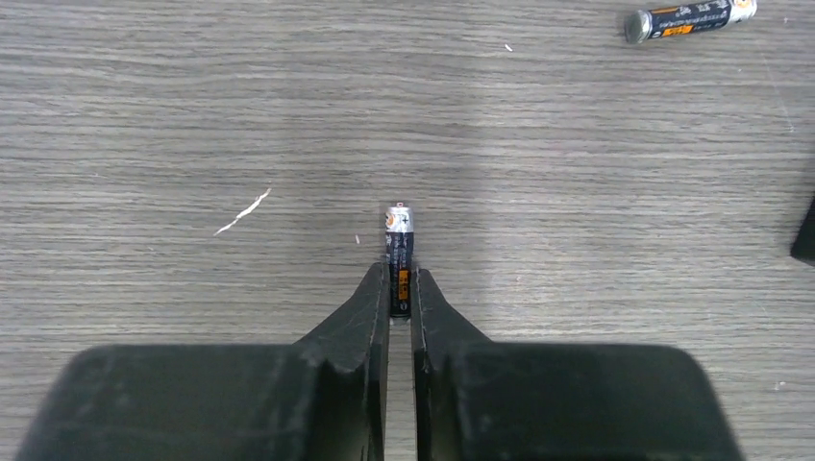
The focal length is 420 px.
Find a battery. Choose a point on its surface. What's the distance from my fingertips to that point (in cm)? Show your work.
Where the fingertips would meet: pixel (401, 279), depth ≈ 14.9 cm
Battery: pixel (400, 213), depth ≈ 14.9 cm
Forward = object depth − fingertip depth = 14.9 − 14.9 = 0.0 cm
Right of the fingertips ≈ 0.0 cm
Down from the fingertips ≈ -2.3 cm
Distance = √(forward² + right² + down²) = √(0.0² + 0.0² + (-2.3)²) = 2.3 cm
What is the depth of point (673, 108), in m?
0.15
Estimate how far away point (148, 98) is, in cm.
14.7
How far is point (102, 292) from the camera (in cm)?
15.0
